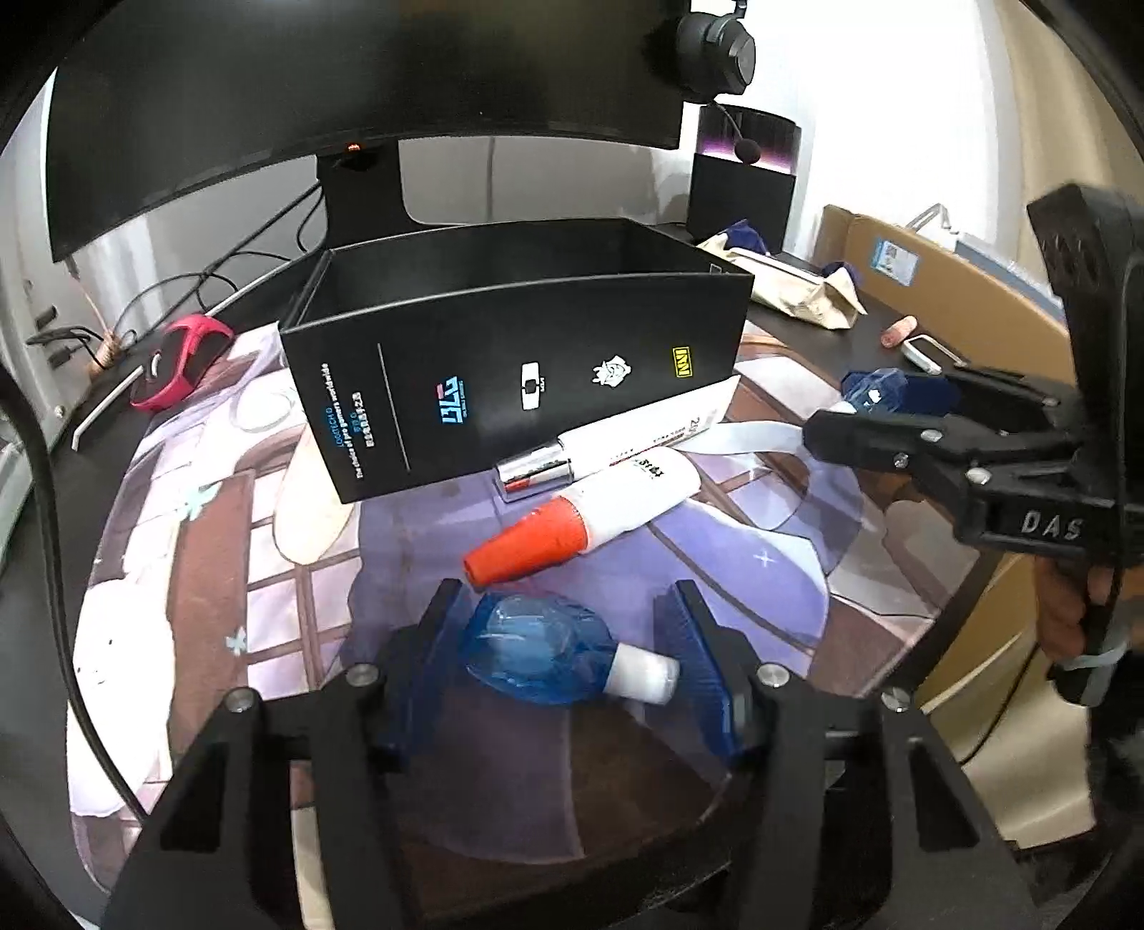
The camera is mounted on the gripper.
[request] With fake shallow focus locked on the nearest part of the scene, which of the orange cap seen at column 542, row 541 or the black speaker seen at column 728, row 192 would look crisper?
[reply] the orange cap
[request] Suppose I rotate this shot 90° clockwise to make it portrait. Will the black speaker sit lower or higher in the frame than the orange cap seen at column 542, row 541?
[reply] lower
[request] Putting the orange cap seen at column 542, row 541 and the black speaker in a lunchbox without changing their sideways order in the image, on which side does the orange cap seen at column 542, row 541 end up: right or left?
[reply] left
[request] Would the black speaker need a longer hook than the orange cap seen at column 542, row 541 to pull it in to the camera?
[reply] yes
